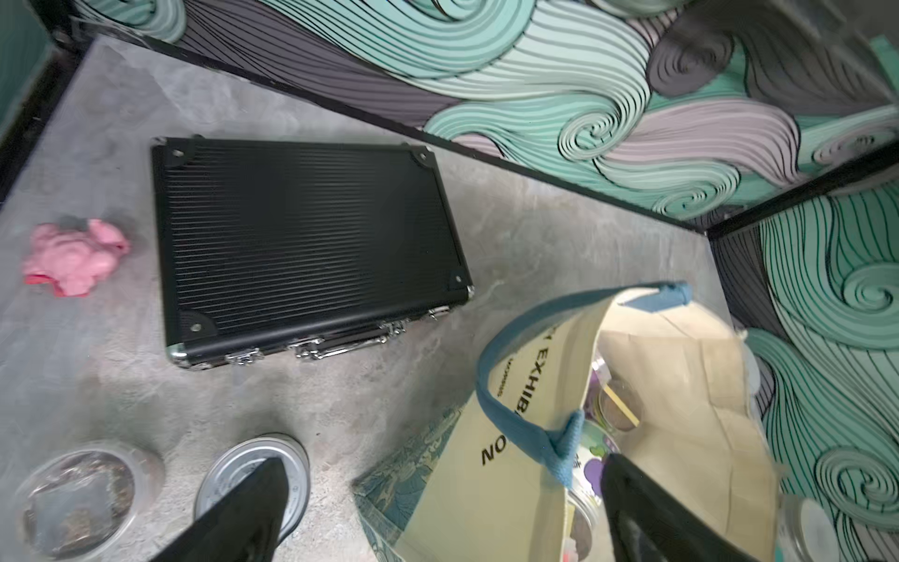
Q1. sideways offset the pink toy vs gripper
A: right 30.7 cm
B: left 30.7 cm
A1. B: left 30.7 cm

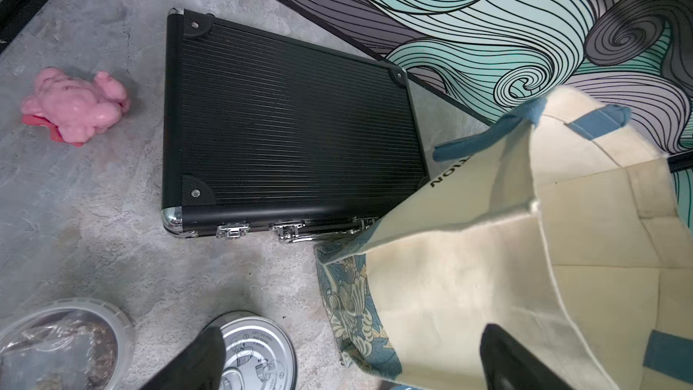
Q2. sideways offset the shiny metal lid vs gripper
A: right 6.4 cm
B: left 6.4 cm
A2. B: left 6.4 cm

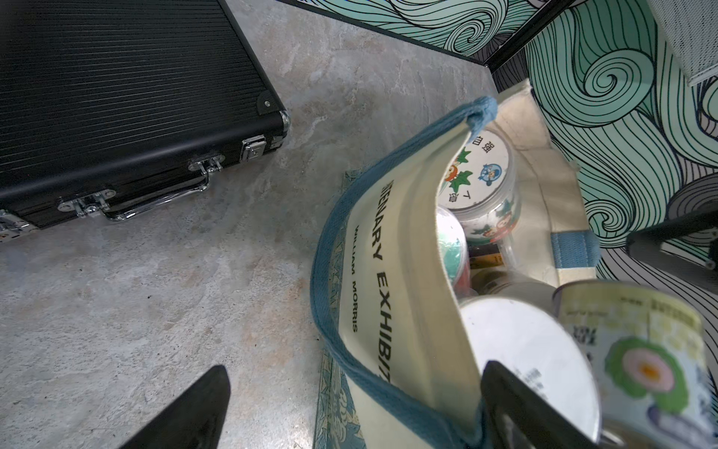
Q3. sideways offset the tin can located at (x=479, y=192) vs gripper
A: left 10.5 cm
B: right 10.5 cm
A3. B: right 10.5 cm

